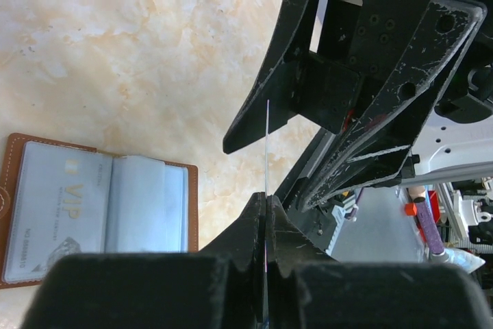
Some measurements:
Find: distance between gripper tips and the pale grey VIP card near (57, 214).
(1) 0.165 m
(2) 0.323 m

(1)

